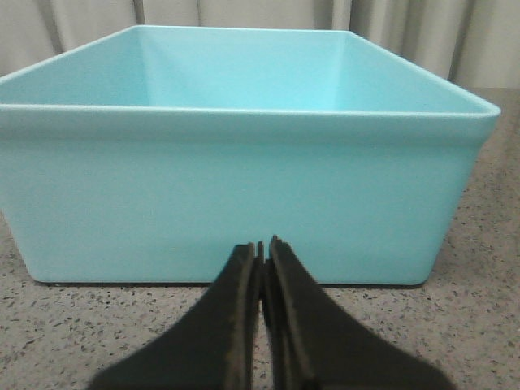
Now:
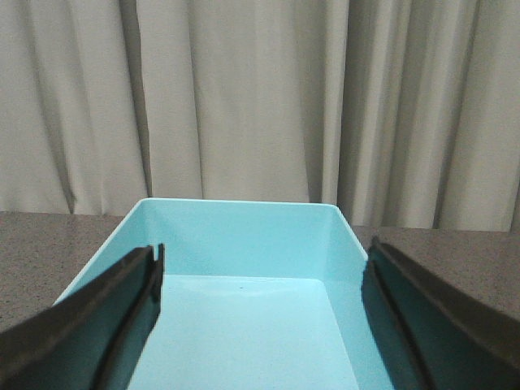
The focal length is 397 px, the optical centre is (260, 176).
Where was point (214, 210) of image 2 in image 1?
[214, 37]
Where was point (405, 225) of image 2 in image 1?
hidden
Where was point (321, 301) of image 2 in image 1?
hidden
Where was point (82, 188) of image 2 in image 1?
[71, 45]
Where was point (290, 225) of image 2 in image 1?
[299, 55]
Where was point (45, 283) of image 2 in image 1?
hidden
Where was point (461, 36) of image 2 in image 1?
out of view
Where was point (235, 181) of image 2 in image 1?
hidden
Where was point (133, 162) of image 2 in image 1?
[123, 12]
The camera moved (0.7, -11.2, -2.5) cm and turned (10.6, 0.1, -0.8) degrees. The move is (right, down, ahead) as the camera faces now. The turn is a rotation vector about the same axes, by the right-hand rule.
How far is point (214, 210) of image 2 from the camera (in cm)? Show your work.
Match in image 1: (214, 37)
Lens distortion: small
Without the rotation = (214, 37) rotated by (-10.6, -0.1, 0.8) degrees = (217, 115)
Shift in y = 115 - 210 = -95 px
Pixels from centre = 115 - 176 = -61 px
Depth = (focal length × move down - pixels from centre × move ahead) / shift = (397 × (-11.2) - (-61) × (-2.5)) / (-95) = (-4446.4 - 152.5) / (-95) = -4598.9 / (-95) = 48.4 cm
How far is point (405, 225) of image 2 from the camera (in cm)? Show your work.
Match in image 1: hidden, so can't triangulate
Estimated depth ≈ 73.3 cm
